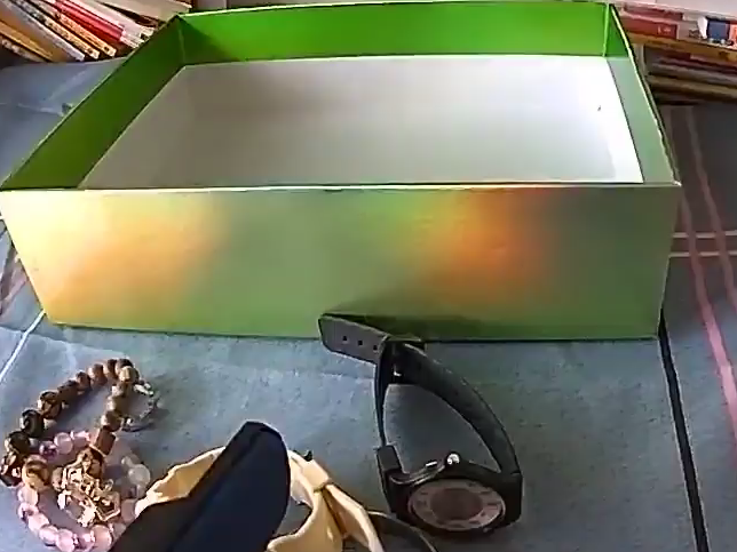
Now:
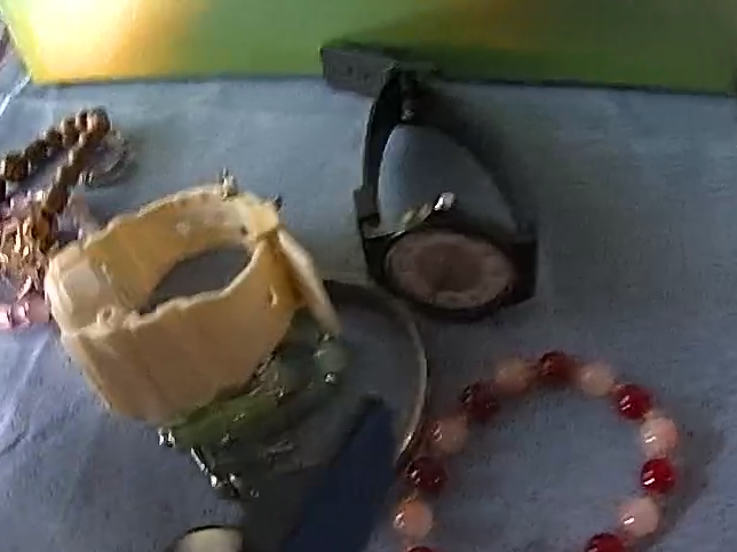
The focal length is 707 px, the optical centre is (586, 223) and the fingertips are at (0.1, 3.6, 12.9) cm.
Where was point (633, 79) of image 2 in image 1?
[575, 334]
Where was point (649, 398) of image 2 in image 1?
out of view
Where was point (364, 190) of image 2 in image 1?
[385, 448]
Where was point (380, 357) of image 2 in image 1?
out of view
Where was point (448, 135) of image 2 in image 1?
[434, 394]
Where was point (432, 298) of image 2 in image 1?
[441, 525]
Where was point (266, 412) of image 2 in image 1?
out of view
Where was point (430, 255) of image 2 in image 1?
[442, 496]
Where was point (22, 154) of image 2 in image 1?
[56, 394]
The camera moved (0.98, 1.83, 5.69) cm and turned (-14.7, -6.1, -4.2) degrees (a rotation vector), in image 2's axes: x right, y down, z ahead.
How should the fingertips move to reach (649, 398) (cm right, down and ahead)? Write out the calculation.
Match in image 1: out of view, so can't triangulate
Estimated depth ≈ 14.8 cm
Right of the camera = (x - centre x) × depth / focal length = (649 - 586) × 14.8 / 707 = 1.3 cm
Down from the camera = (y - centre y) × depth / focal length = (398 - 223) × 14.8 / 707 = 3.7 cm
Offset = (right, down, depth) - fingertips = (1.3, 3.7, 14.8) - (0.1, 3.6, 12.9) = (1.2, 0.1, 1.9) cm
Between the fingers? no
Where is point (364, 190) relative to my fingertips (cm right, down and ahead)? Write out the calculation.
Match in image 1: (385, 448)
Lens distortion: too large to triangulate
Estimated depth ≈ 15.5 cm
Right of the camera ≈ -5.1 cm
Down from the camera ≈ -0.8 cm
Offset = (right, down, depth) - fingertips = (-5.1, -0.8, 15.5) - (0.1, 3.6, 12.9) = (-5.2, -4.4, 2.6) cm
Between the fingers? no
